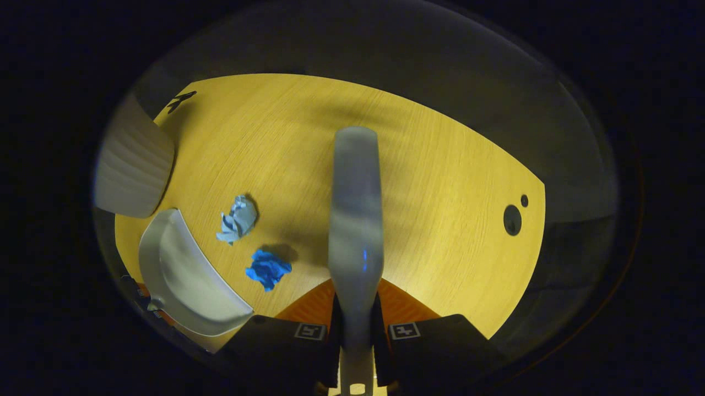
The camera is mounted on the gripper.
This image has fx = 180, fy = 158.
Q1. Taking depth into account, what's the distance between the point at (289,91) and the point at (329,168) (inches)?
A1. They're about 7.1 in apart.

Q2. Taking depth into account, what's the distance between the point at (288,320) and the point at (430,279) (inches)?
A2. They're about 6.4 in apart.

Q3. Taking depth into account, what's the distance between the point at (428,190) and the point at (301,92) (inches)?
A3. They're about 10.0 in apart.

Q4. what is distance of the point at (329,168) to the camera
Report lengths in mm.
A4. 194 mm from the camera.

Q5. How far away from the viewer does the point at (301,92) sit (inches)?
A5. Its depth is about 8.6 in.

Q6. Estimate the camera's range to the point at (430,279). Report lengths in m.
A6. It's roughly 0.171 m from the lens.

